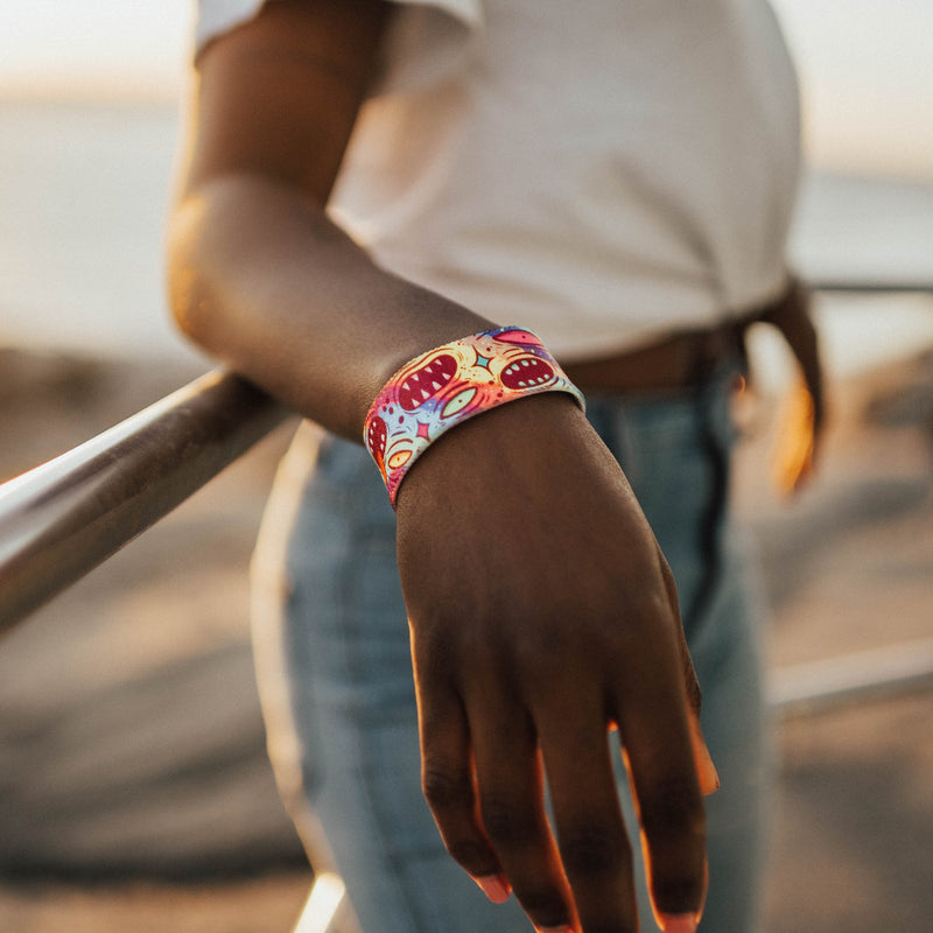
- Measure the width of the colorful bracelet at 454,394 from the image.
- ~2.1 cm
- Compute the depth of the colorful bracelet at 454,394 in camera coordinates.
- ~35.7 cm
